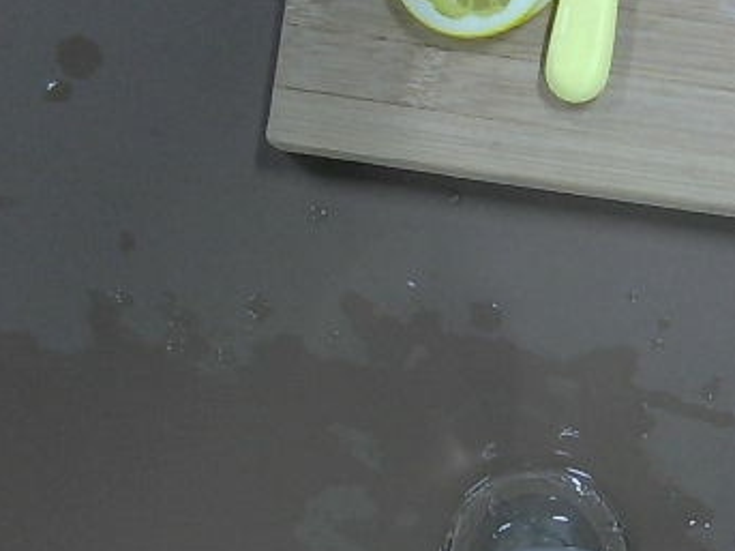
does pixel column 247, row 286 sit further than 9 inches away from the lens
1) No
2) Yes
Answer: 2) Yes
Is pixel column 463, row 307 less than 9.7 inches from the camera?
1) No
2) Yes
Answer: 1) No
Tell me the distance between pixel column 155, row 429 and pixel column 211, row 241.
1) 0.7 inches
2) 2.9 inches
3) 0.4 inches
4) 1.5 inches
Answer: 2) 2.9 inches
